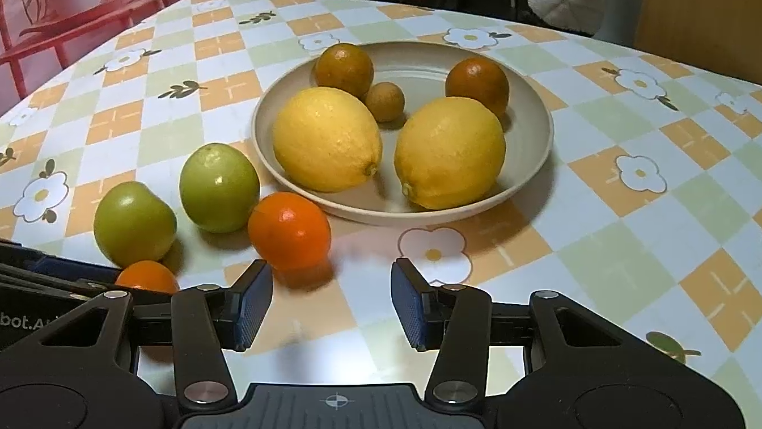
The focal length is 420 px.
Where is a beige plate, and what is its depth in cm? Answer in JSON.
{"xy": [418, 68], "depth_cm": 33.6}
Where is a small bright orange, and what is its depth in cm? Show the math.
Pixel: (289, 232)
Edges: (248, 231), (330, 231)
Apparent size = 330 − 248 = 82 px
True size ≈ 4.1 cm
Depth = focal length × true size ÷ apparent size = 420 × 4.1 ÷ 82 = 21.0 cm
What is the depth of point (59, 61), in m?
0.846
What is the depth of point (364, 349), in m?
0.177
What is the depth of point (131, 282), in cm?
17.5
